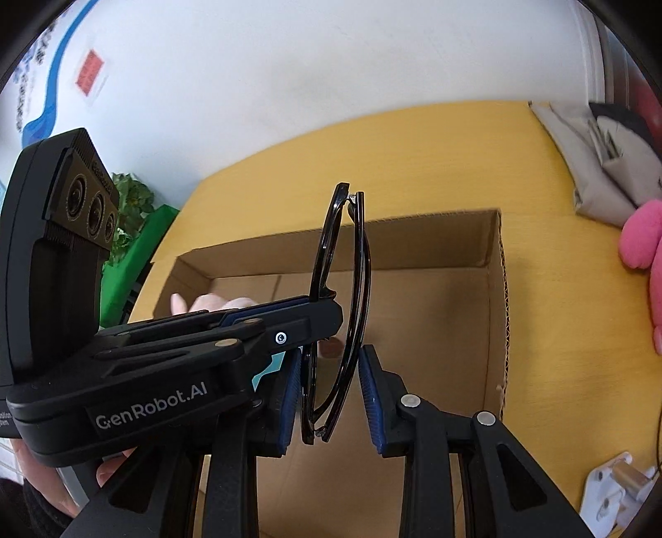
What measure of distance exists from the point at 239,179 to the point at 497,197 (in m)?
0.635

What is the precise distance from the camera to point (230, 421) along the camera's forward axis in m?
0.065

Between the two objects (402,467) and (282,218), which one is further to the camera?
(282,218)

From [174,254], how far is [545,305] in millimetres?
770

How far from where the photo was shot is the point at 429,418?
6.7 cm

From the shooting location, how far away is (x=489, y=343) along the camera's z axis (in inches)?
7.44

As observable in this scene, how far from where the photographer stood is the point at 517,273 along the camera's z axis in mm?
213

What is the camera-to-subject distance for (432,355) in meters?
0.213

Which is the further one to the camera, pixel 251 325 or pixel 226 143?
pixel 226 143

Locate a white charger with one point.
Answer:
[612, 493]

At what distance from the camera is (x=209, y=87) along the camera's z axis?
49.5 cm

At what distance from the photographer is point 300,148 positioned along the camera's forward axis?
0.578 m

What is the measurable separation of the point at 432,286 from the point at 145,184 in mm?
1269

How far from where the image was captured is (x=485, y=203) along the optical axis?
26.9 cm

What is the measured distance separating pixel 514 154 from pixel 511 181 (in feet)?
0.247

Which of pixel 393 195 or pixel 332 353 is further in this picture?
pixel 393 195

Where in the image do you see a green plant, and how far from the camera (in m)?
[137, 215], 0.882 m

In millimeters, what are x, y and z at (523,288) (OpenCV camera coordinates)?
(200, 4, 203)

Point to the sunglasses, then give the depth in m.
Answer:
[358, 298], 0.123 m

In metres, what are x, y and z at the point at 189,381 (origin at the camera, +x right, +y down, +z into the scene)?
(-0.037, 0.026, 0.058)
